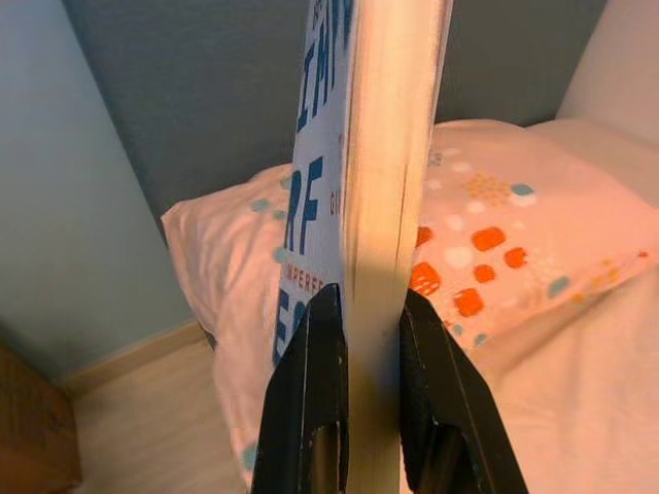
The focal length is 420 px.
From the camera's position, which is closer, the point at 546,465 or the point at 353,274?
the point at 353,274

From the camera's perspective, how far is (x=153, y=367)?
0.95 m

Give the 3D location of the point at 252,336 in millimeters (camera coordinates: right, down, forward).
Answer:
(-77, 92, 419)

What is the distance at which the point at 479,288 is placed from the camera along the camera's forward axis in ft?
1.41

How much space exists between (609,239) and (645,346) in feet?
0.42

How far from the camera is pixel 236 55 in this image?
1.641ft

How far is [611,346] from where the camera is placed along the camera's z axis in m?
0.49

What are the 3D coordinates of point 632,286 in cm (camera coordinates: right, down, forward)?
(39.5, 5.8, 55.6)

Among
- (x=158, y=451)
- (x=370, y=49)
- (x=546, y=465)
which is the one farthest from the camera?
(x=158, y=451)

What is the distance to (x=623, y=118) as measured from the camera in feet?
2.84

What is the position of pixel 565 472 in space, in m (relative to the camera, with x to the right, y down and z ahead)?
(0.214, 0.210, 0.387)

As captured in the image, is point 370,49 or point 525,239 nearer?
point 370,49

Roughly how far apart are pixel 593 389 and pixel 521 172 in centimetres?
25.8

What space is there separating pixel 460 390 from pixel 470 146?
54.8 centimetres

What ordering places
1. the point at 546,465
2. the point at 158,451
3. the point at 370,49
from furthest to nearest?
the point at 158,451
the point at 546,465
the point at 370,49

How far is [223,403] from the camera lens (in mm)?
410

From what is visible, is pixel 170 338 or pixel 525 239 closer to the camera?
pixel 525 239

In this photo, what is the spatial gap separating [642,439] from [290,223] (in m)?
0.44

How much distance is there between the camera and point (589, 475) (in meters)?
0.39

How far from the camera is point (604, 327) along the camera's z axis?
0.51 meters

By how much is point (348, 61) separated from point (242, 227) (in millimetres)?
423

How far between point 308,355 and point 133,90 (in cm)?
48.9

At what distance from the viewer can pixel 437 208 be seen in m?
0.47
